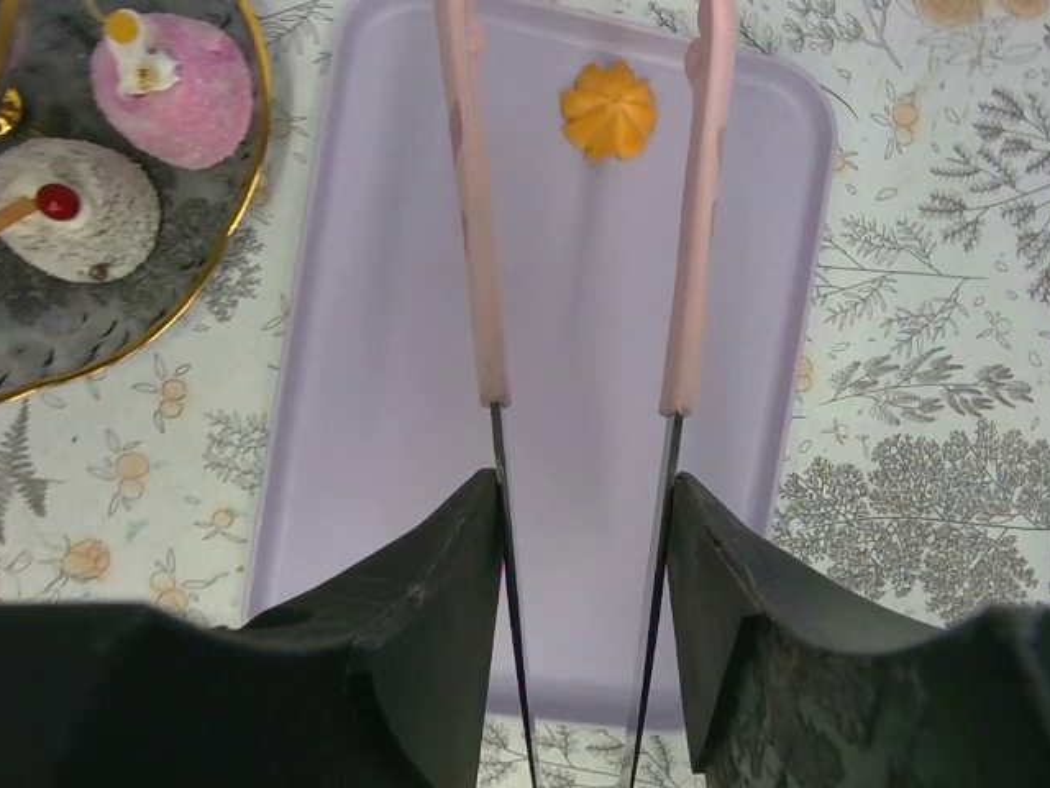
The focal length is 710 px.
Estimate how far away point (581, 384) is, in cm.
31.9
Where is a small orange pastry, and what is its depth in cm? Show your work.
Position in the image: (609, 110)
Edge pixels: (561, 110), (657, 110)
Apparent size = 657 − 561 = 96 px
Physical size ≈ 4.2 cm
Distance = focal length × physical size / apparent size = 710 × 4.2 / 96 = 31.1 cm
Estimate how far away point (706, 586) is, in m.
0.096
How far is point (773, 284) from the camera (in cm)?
32.7
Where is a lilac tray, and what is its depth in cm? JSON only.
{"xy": [379, 411], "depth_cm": 30.8}
